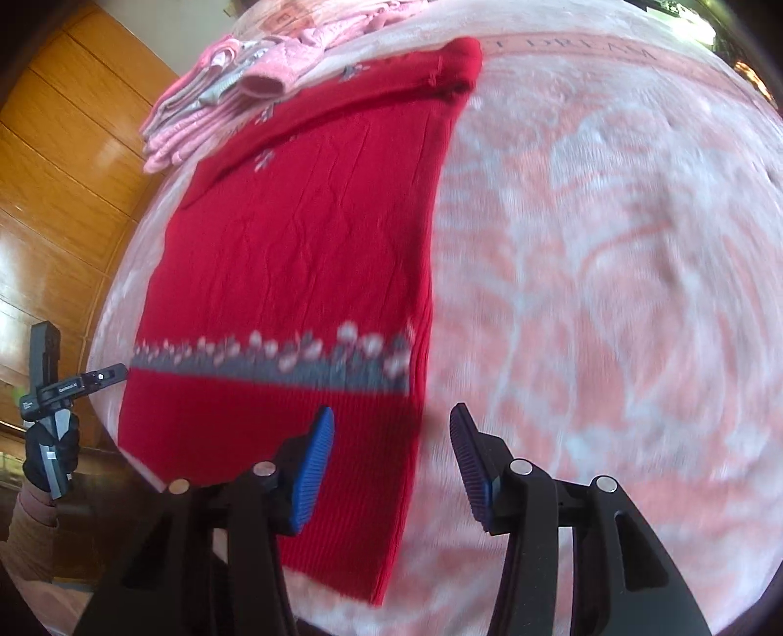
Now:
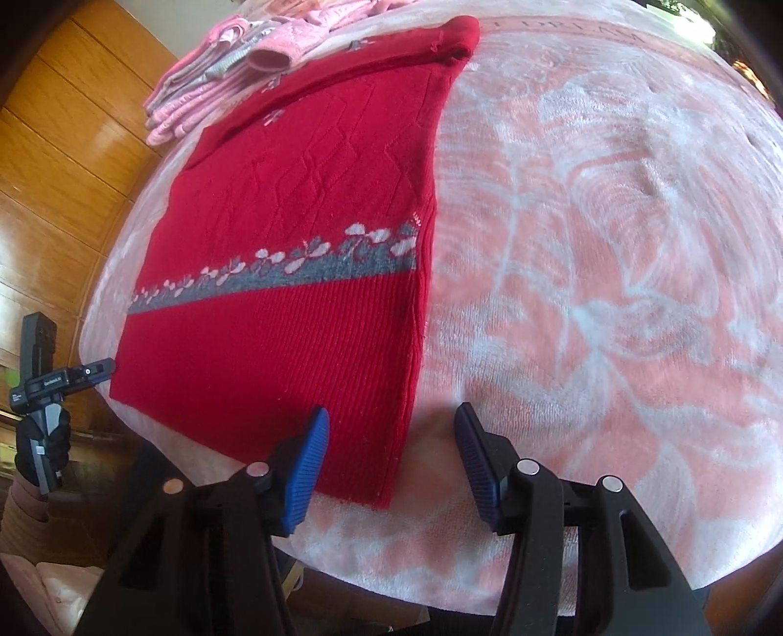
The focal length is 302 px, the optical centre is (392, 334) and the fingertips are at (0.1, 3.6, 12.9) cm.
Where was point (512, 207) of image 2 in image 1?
[515, 311]
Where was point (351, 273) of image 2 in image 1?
[344, 384]
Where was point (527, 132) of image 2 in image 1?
[537, 202]
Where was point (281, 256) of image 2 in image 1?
[275, 347]
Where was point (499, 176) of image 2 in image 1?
[503, 268]
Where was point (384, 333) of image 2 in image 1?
[377, 457]
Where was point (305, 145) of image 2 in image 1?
[295, 205]
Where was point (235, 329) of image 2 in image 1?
[236, 419]
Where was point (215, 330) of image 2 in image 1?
[216, 414]
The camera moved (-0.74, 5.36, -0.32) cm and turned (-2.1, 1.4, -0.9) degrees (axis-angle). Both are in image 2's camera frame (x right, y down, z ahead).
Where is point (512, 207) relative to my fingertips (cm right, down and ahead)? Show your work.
Match in image 1: (515, 311)
Lens distortion: too large to triangulate
Estimated depth ≈ 14.4 cm
Right of the camera ≈ 6.5 cm
Down from the camera ≈ -6.9 cm
From the fingertips = (right, down, depth) − fingertips = (6.5, -6.9, 14.4) − (0.1, 3.6, 12.9) = (6.4, -10.5, 1.5) cm
Would the fingertips close on that exact spot? no
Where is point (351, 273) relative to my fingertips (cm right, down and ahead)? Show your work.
Match in image 1: (344, 384)
Lens distortion: small
With the camera's turn undone = (344, 384) rotated by (2.1, -1.4, 0.9) degrees = (336, 372)
Shift in y = 372 − 273 = 99 px
Pixels from centre = 372 − 334 = 38 px
Depth = (focal length × move down − pixels from centre × move ahead) ÷ shift = (302 × 5.36 − 38 × (-0.32)) ÷ 99 = (1618.72 − (-12.16)) ÷ 99 = 1630.88 ÷ 99 = 16.5 cm
Right of the camera = (x − centre x) × depth ÷ focal length = (351 − 392) × 16.5 ÷ 302 = -2.2 cm
Down from the camera = (y − centre y) × depth ÷ focal length = (273 − 334) × 16.5 ÷ 302 = -3.3 cm
From the fingertips = (right, down, depth) − fingertips = (-2.2, -3.3, 16.5) − (0.1, 3.6, 12.9) = (-2.3, -6.9, 3.6) cm
Would the fingertips close on that exact spot? no
